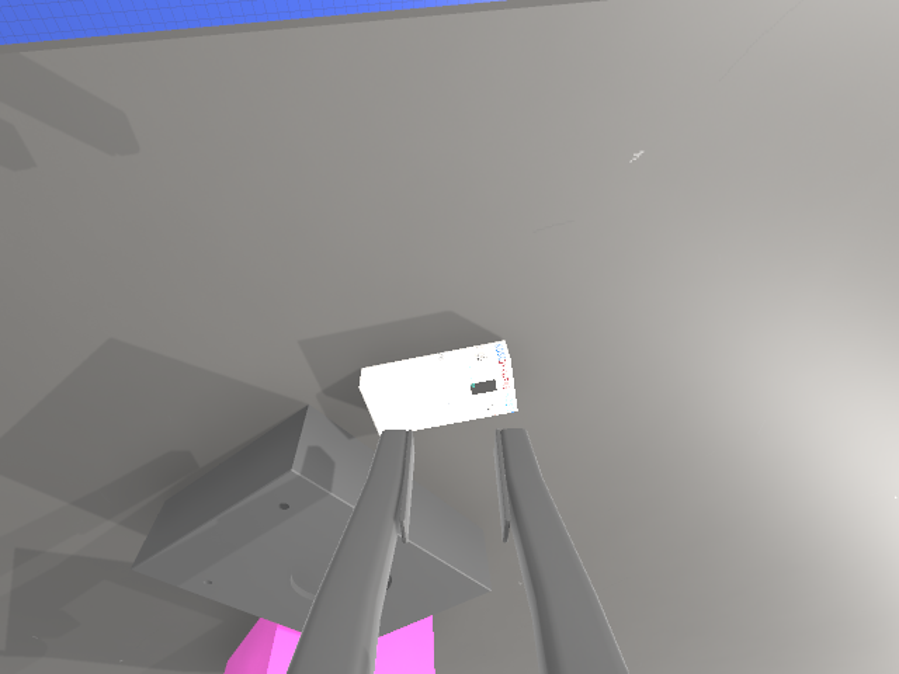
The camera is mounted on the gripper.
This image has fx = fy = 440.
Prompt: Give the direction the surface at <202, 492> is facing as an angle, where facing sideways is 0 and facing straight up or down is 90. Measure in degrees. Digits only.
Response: 0

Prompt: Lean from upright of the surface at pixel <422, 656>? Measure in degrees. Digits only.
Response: 0

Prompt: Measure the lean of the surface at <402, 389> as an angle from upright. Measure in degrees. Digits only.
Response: 89

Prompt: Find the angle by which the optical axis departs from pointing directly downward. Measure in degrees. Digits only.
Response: 36

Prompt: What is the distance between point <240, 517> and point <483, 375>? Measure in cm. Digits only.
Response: 11.9

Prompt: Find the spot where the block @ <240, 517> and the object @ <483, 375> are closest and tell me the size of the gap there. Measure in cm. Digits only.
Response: 2.0

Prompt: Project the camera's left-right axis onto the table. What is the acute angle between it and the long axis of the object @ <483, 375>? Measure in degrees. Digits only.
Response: 11

